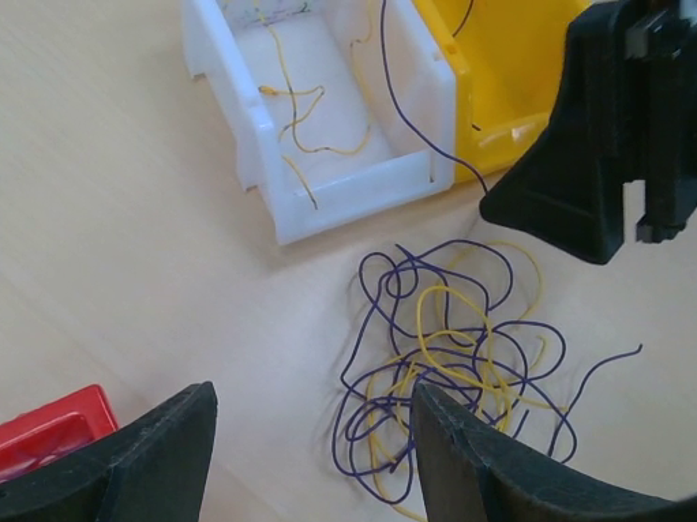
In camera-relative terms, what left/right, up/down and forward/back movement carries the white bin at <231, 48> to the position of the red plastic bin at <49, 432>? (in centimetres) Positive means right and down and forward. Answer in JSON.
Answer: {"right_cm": -6, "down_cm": 19, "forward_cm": -6}
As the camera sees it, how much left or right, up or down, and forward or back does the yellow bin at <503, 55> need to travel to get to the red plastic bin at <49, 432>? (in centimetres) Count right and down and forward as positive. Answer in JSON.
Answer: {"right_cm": -24, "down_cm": 25, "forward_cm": -19}
